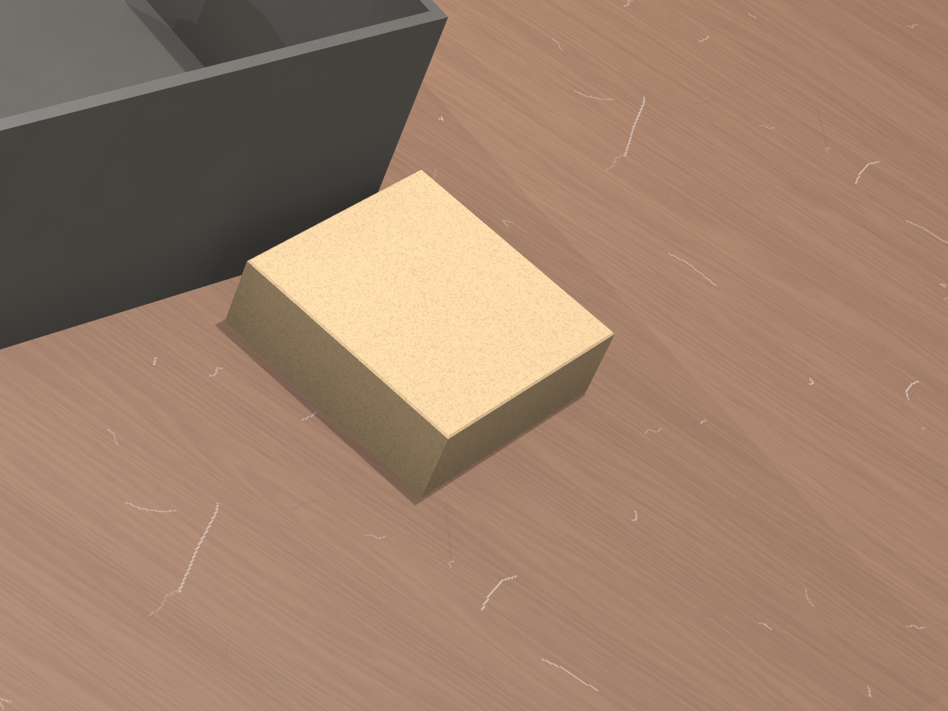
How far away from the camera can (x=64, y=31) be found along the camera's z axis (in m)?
1.234

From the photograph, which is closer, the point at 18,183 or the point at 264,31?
the point at 18,183

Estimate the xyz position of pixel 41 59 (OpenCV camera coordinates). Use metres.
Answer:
(-0.180, -0.123, 1.217)

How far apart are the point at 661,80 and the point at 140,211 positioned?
343mm

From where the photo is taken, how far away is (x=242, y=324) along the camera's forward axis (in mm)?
1139

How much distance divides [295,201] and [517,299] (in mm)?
96

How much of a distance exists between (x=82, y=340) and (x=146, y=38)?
18.6cm

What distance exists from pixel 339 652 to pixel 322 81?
0.713 ft

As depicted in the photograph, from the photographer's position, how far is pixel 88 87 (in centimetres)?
121.4

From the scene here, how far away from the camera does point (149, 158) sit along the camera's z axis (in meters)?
1.068

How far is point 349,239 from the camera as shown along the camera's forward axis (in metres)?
1.149

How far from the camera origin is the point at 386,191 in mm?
1177

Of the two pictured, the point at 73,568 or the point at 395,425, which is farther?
the point at 395,425

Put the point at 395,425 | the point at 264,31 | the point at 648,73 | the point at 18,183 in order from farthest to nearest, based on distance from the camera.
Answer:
the point at 648,73 → the point at 264,31 → the point at 395,425 → the point at 18,183

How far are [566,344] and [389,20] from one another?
14.5 centimetres

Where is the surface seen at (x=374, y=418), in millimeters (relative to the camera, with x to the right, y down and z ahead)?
(-38, 24, 1111)

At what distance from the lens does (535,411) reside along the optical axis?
1149 mm

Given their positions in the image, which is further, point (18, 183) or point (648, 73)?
point (648, 73)

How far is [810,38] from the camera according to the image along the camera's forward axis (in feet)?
4.636

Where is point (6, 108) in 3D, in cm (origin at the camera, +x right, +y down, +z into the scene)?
(-19.0, -10.0, 118.8)

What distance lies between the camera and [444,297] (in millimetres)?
1143

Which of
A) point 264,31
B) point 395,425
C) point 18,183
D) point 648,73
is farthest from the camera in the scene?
point 648,73

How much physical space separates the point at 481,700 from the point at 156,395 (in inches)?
6.80
